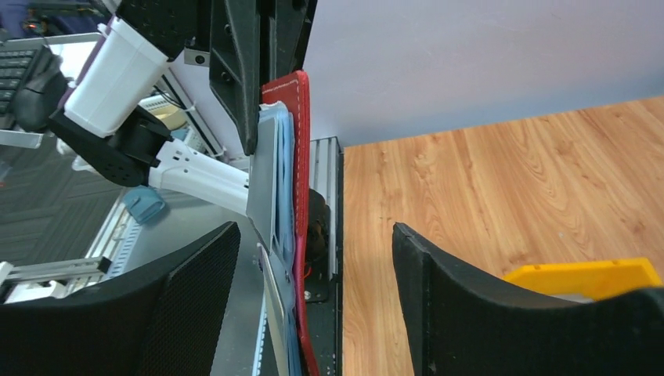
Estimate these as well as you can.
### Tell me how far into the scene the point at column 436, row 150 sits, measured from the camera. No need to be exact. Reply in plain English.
The depth at the point at column 436, row 150 is 713 mm.

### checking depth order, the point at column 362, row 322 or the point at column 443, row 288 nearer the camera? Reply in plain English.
In the comparison between the point at column 362, row 322 and the point at column 443, row 288, the closer to the camera is the point at column 443, row 288.

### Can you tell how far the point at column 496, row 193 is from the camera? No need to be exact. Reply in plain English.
Along the camera's viewing axis, the point at column 496, row 193 is 610 mm out.

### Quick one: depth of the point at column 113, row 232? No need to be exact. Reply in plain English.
The camera is separated from the point at column 113, row 232 by 792 mm.

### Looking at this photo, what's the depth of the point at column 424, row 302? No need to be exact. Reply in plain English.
Looking through the camera, the point at column 424, row 302 is about 100 mm away.

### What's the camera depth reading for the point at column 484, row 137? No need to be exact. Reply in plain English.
From the lens, the point at column 484, row 137 is about 703 mm away.

